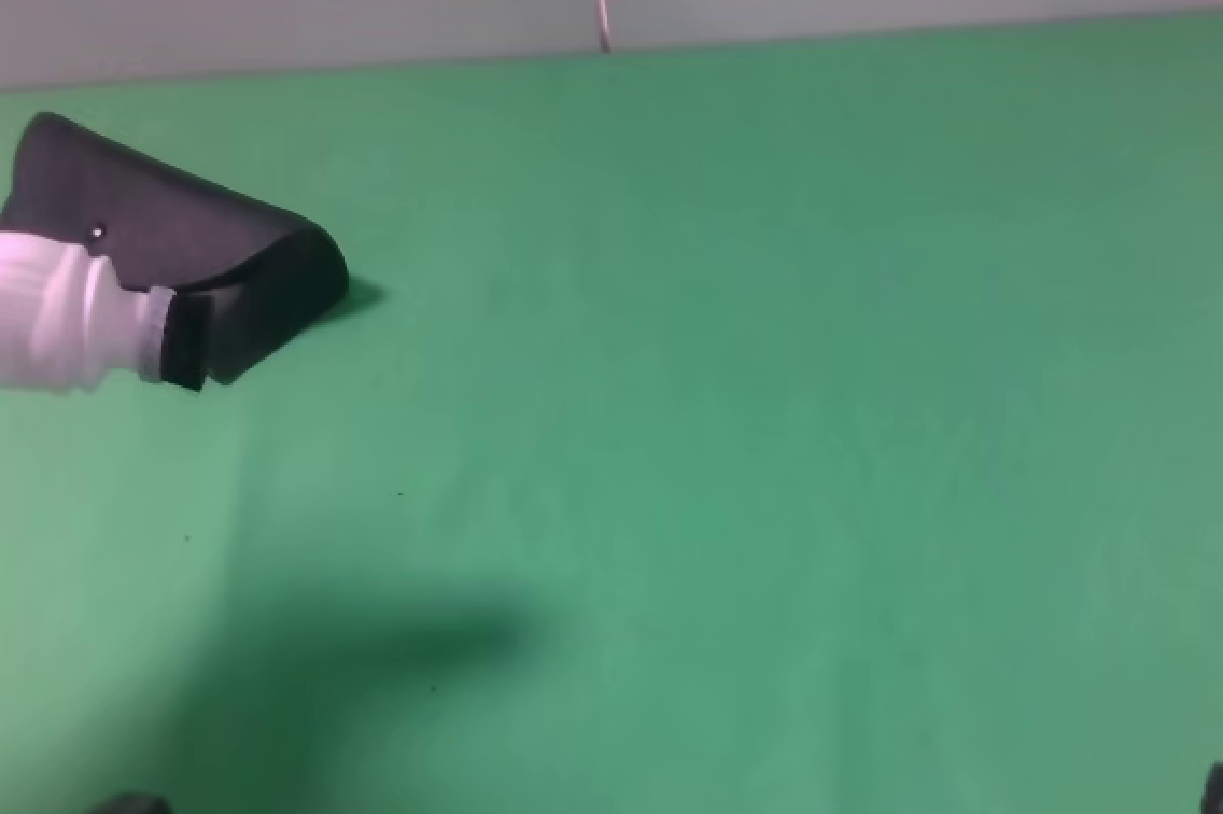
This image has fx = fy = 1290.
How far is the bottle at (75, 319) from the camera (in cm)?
33.2
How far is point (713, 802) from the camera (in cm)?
38.5
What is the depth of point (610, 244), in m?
0.563
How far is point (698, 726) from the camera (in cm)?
40.2
